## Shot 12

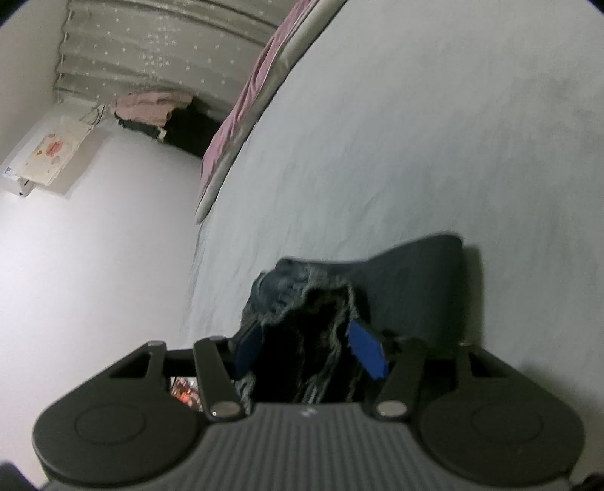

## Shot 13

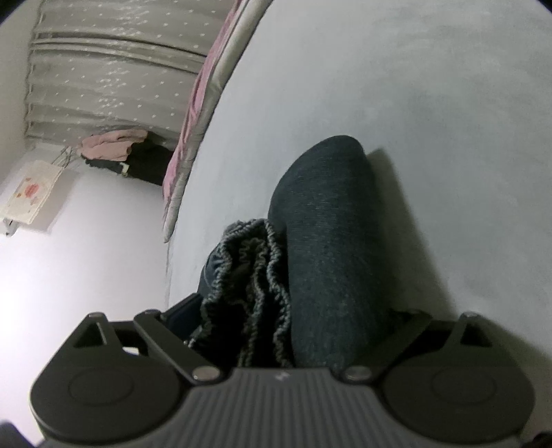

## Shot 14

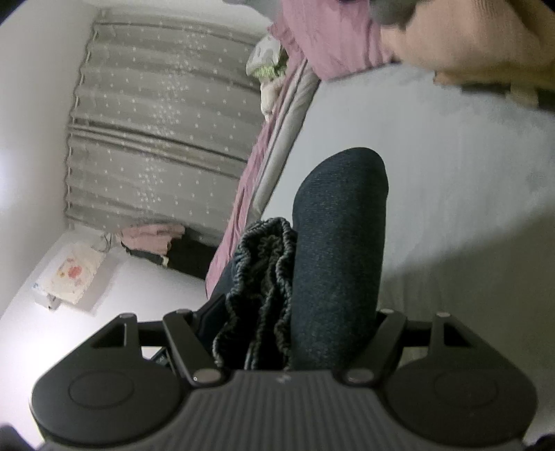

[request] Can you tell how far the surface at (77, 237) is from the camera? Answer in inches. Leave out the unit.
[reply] 96.4
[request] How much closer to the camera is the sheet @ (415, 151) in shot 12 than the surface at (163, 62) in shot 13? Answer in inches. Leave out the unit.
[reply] 58.3
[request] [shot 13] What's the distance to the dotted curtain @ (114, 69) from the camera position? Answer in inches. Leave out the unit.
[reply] 63.4
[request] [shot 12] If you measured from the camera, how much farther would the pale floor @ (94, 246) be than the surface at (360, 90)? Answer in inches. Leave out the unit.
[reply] 49.4
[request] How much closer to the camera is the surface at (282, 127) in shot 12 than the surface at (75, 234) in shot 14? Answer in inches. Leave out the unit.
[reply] 72.1
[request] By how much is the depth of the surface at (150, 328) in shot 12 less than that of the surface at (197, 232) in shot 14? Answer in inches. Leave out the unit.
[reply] 48.3
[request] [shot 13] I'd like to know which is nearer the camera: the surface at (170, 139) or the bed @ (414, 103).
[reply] bed @ (414, 103)
